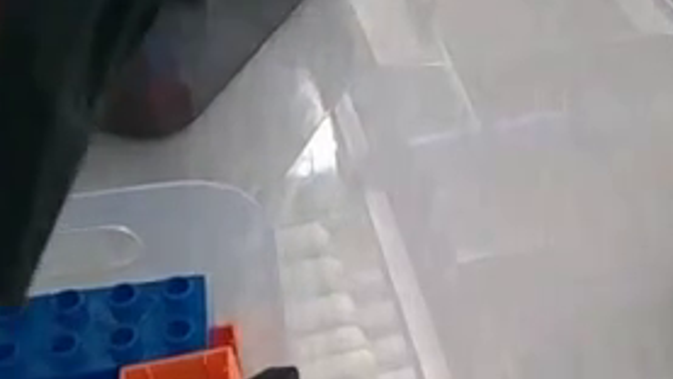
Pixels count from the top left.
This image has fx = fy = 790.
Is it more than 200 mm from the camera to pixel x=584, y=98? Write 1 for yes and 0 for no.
1
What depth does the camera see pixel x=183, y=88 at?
I'd estimate 363 mm.
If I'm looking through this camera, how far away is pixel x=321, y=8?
The depth is 455 mm.
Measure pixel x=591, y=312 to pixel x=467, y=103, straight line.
My estimate is 135 mm.
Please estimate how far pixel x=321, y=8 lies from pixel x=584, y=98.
My estimate is 155 mm.
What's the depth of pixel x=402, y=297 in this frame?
The depth is 310 mm.
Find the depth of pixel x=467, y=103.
Approximately 394 mm.
